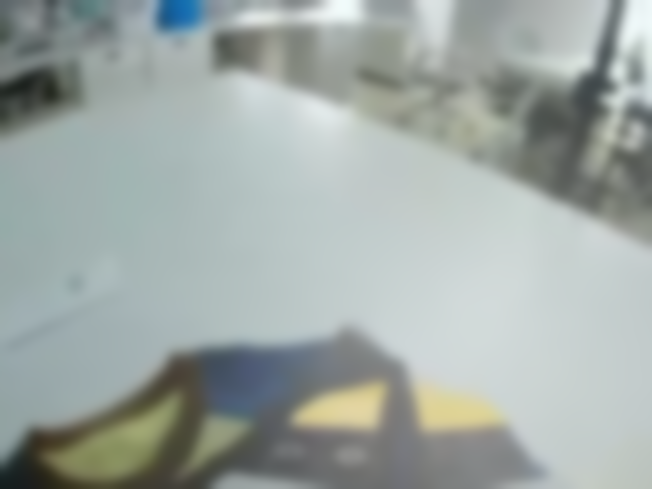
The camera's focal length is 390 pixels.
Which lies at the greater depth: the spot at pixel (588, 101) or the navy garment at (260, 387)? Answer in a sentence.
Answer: Of the spot at pixel (588, 101) and the navy garment at (260, 387), the camera is farther from the spot at pixel (588, 101).
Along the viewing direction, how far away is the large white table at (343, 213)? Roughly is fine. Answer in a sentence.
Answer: Relative to the camera, the large white table at (343, 213) sits at a depth of 38 cm.
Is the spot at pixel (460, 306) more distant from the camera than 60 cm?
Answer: no
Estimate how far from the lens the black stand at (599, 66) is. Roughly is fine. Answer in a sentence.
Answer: The black stand at (599, 66) is at a depth of 45 cm.
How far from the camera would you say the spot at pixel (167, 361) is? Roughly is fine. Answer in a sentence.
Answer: The depth of the spot at pixel (167, 361) is 23 cm.
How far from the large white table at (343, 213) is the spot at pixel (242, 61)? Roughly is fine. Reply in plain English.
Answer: Straight-line distance, the spot at pixel (242, 61) to the large white table at (343, 213): 333 cm.
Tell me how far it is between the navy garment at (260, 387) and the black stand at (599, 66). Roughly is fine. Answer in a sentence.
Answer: The distance of the navy garment at (260, 387) from the black stand at (599, 66) is about 63 cm.
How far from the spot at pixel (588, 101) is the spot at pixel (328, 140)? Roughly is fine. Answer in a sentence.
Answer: The actual distance between the spot at pixel (328, 140) and the spot at pixel (588, 101) is close to 41 cm.
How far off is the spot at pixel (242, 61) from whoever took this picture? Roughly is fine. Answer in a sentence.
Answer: The distance from the camera to the spot at pixel (242, 61) comes out to 319 cm.
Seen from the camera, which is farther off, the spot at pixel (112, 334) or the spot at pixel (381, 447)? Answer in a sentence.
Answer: In terms of distance to the camera, between the spot at pixel (112, 334) and the spot at pixel (381, 447) the larger belongs to the spot at pixel (112, 334).
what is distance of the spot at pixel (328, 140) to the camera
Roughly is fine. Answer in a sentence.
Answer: The spot at pixel (328, 140) is at a depth of 53 cm.
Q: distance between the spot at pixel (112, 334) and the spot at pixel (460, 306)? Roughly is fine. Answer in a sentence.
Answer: The distance separating the spot at pixel (112, 334) and the spot at pixel (460, 306) is roughly 26 cm.
